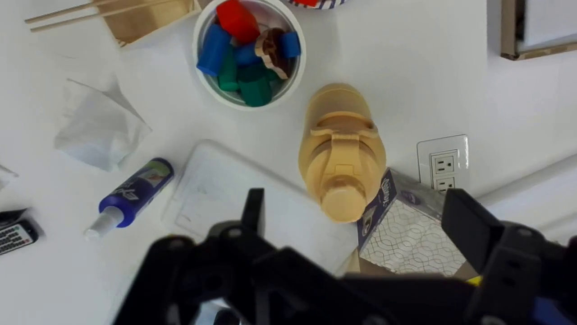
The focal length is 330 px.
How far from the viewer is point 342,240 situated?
1.944 ft

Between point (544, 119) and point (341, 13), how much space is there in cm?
33.5

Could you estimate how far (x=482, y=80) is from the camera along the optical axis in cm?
47.1

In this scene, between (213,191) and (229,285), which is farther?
(213,191)

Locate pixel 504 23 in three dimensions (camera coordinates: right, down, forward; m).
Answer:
(0.280, -0.183, 0.434)

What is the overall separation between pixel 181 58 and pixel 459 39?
0.397 meters

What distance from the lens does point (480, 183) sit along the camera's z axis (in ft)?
1.754

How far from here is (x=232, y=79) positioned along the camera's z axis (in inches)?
17.57

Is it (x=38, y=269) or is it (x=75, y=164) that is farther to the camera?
(x=38, y=269)

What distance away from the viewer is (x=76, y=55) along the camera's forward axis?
0.515 m

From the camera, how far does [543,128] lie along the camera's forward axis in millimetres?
490

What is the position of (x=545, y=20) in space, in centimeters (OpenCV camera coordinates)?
(30.7, -17.2, 40.0)

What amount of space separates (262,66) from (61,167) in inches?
16.78

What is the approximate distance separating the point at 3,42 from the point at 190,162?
33.9 centimetres

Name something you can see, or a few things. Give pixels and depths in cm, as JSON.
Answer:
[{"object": "bottle", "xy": [341, 153], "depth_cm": 27.2}, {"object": "tissue box", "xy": [412, 234], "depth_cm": 45.4}]

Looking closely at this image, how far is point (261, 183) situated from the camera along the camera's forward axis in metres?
0.562

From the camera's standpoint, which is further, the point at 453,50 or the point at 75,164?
the point at 75,164

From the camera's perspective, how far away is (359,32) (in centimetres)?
46.0
